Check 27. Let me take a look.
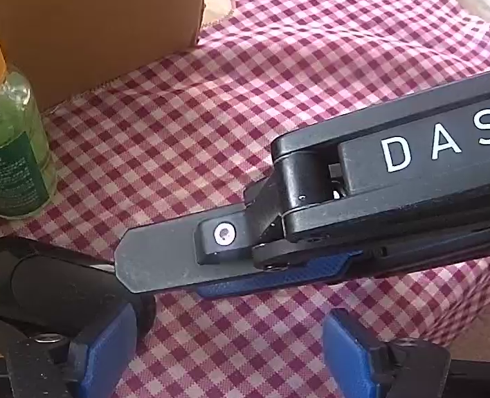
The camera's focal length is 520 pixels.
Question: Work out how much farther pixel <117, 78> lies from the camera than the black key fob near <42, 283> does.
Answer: 5.8 centimeters

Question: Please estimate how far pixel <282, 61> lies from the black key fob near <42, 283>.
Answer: 13.8 centimeters

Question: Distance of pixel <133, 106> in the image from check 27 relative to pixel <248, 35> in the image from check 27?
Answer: 6.4 centimeters

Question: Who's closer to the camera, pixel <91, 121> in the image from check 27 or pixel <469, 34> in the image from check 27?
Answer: pixel <91, 121> in the image from check 27

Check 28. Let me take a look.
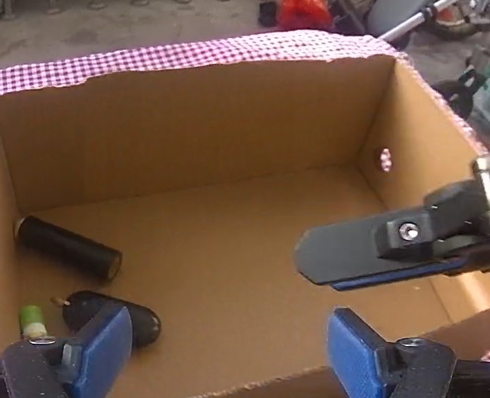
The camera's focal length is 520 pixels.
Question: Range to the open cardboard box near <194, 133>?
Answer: 35.7 centimeters

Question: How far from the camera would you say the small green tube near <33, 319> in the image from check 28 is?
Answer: 29.0 centimeters

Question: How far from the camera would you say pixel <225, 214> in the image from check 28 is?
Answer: 38.1 centimeters

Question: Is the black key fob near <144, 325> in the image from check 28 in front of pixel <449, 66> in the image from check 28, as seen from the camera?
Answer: yes

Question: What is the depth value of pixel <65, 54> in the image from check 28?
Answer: 130.2 centimeters

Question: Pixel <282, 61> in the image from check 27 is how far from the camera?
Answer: 22.3 centimeters

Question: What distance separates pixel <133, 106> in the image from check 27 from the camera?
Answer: 20.4 centimeters

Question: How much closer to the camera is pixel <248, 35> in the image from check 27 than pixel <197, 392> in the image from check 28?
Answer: 5.7 centimeters

